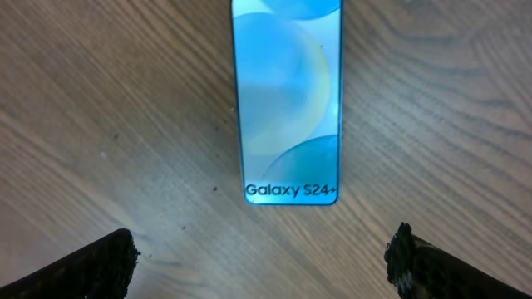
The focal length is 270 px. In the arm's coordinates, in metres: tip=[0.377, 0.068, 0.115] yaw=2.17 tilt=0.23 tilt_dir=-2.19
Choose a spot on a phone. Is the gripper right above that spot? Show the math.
Phone: pixel (287, 31)
Where the gripper would land: (277, 159)
Error right in the image: about 0.004 m
Error up in the image: about 0.091 m
Image right, in the arm's axes = (cos(yaw), sin(yaw)) = (cos(2.17), sin(2.17)) = (-0.564, 0.826)
Image up, in the arm's axes = (-sin(yaw), cos(yaw)) = (-0.826, -0.564)
Move = error right * image right + error up * image up = 0.004 * (-0.564, 0.826) + 0.091 * (-0.826, -0.564) = (-0.077, -0.048) m
New position = tip + move = (0.377, 0.068) + (-0.077, -0.048) = (0.300, 0.020) m
Distance to move = sqrt((-0.077)^2 + (-0.048)^2) = 0.091 m
Lined up (within 0.02 m)? 0.091 >= 0.02, so no
